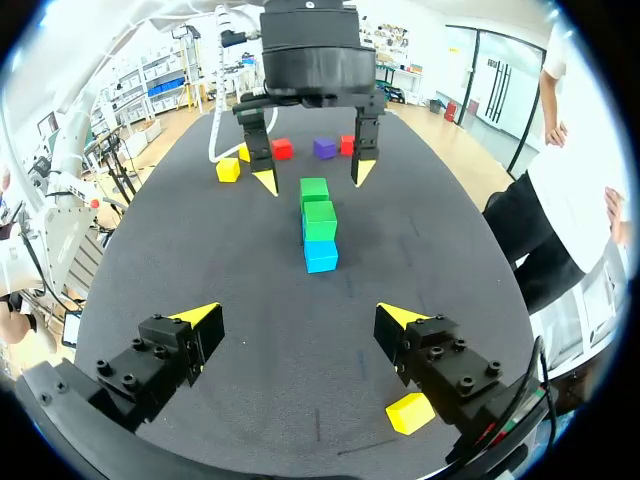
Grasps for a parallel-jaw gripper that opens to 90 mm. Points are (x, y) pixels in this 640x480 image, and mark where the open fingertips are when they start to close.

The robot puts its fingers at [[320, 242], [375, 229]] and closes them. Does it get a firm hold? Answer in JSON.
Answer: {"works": false, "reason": "finger_hits_object"}

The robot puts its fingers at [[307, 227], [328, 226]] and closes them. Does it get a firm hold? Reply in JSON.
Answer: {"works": false, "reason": "too_narrow"}

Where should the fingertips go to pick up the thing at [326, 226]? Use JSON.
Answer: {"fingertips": [[295, 240], [342, 237]]}

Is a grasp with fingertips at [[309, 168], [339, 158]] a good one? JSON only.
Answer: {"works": false, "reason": "misses"}

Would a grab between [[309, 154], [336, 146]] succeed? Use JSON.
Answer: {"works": true}

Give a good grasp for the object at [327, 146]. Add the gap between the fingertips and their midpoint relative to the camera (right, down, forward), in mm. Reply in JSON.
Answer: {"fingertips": [[311, 144], [337, 158]], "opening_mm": 72, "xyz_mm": [32, -158, 384]}

